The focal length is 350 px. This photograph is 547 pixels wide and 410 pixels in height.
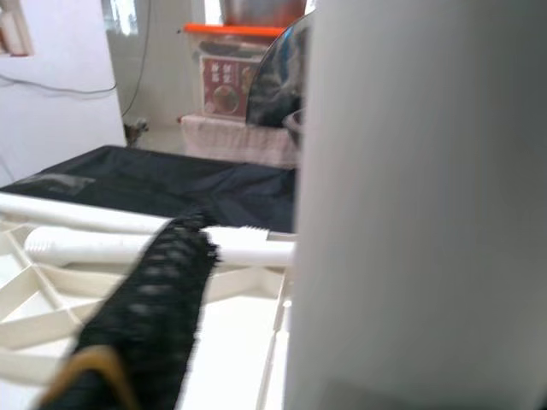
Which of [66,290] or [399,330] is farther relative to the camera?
[66,290]

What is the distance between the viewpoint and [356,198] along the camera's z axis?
0.177 ft

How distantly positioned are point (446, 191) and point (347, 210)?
0.048ft

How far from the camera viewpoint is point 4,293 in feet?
1.11

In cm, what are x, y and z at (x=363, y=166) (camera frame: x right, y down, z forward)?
(1.4, -0.5, 5.3)

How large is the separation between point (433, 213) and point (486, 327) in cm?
1.8

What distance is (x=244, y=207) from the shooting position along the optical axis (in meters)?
0.56

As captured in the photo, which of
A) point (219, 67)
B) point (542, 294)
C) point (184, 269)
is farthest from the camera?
point (219, 67)

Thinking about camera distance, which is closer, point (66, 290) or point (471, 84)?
point (471, 84)

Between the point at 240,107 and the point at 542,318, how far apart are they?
1050 mm

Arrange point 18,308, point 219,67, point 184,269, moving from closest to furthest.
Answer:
point 184,269 < point 18,308 < point 219,67

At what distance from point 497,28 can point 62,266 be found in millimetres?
450

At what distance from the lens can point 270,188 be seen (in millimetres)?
634

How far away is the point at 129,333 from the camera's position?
61mm

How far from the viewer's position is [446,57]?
6.5 cm

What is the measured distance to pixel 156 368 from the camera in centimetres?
6.2

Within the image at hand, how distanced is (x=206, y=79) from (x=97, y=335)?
108.5cm

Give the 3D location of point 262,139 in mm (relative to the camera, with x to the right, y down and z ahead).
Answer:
(-31, -181, 1020)

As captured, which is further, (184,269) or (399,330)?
(184,269)

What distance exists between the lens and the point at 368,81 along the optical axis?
0.07 metres

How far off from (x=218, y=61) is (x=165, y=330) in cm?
105.5

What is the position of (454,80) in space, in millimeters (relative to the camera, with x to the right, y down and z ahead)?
(34, -23, 65)

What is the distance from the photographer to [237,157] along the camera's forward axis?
1060mm
